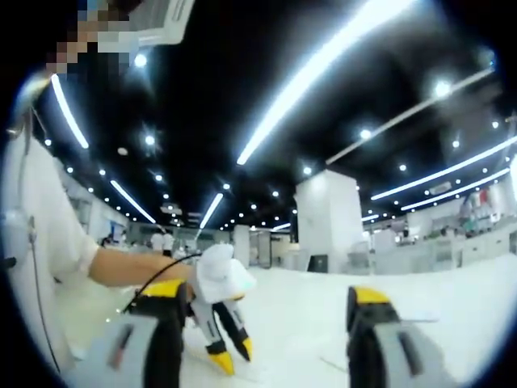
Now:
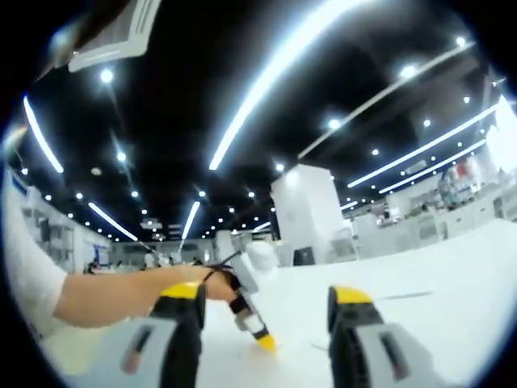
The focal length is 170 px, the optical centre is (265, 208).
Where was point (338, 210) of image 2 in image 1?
[358, 221]
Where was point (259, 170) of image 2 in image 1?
[286, 171]
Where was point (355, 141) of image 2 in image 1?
[383, 153]
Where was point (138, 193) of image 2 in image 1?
[162, 177]
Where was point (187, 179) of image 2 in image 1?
[213, 171]
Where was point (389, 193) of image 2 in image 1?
[411, 211]
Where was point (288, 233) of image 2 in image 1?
[307, 237]
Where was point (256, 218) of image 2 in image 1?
[277, 218]
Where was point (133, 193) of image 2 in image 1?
[157, 177]
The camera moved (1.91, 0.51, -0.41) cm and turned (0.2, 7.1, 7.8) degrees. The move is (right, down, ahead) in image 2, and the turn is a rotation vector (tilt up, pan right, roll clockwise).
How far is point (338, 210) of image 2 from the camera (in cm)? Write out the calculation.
Match in image 1: (358, 221)
Lens distortion: too large to triangulate
Depth by eye ≈ 332.6 cm
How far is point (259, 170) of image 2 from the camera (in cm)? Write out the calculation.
Match in image 1: (286, 171)
Lens distortion: small
Corrected for the turn = (286, 171) rotated by (-0.2, -7.1, -7.8) degrees = (260, 171)
Shift in x = 260 − 259 = 1 px, too small to triangulate
Depth by eye ≈ 364.9 cm
